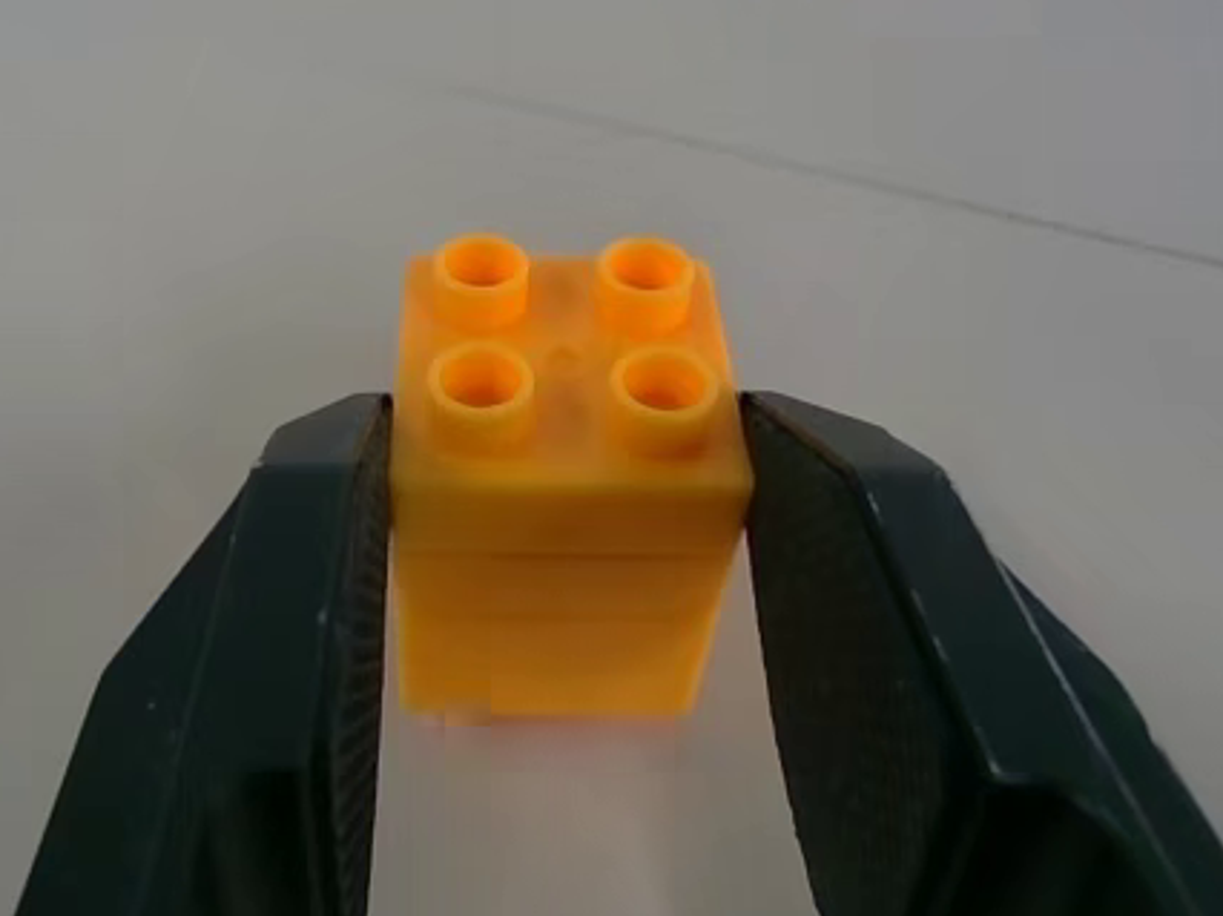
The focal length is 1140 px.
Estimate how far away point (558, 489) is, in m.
0.093
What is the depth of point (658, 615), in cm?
10.5
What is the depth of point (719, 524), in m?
0.095
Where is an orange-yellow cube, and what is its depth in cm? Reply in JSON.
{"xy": [569, 475], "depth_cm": 9.3}
